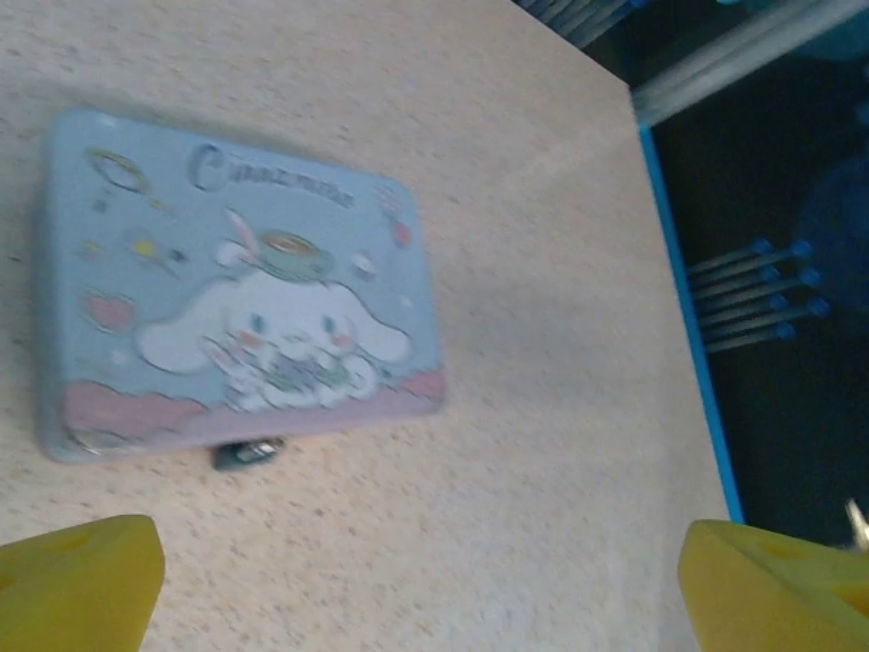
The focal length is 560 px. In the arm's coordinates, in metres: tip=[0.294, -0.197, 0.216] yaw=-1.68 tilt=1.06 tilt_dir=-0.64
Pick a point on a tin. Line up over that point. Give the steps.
Tin: at (226, 286)
Spot straight below the gripper: (103, 551)
Error right in the image ~ 0.008 m
Error up in the image ~ 0.100 m
Image right, in the arm's axes = (cos(yaw), sin(yaw)) = (cos(-1.68), sin(-1.68)) = (-0.109, -0.994)
Image up, in the arm's axes = (-sin(yaw), cos(yaw)) = (0.994, -0.109)
Move = error right * image right + error up * image up = 0.008 * (-0.109, -0.994) + 0.100 * (0.994, -0.109) = (0.099, -0.019) m
New position = tip + move = (0.294, -0.197) + (0.099, -0.019) = (0.393, -0.216) m
Length of the move = sqrt(0.099**2 + (-0.019)**2) = 0.101 m
Lined up before the move (within 0.02 m)? 0.101 >= 0.02, so no
